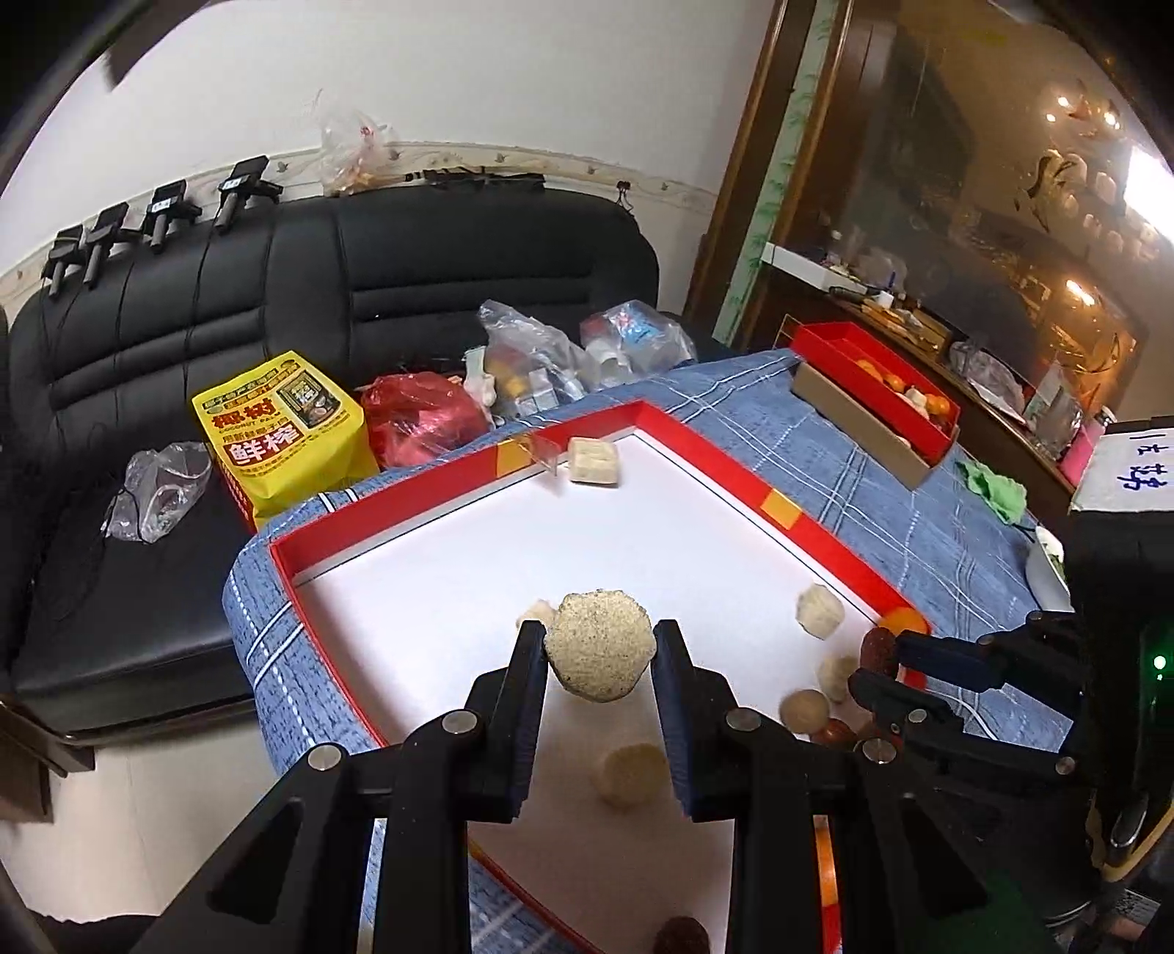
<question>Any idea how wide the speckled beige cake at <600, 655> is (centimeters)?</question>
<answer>roughly 2.7 cm</answer>
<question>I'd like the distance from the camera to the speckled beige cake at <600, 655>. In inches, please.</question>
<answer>roughly 4.2 in</answer>
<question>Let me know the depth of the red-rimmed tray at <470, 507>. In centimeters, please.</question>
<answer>roughly 22.8 cm</answer>
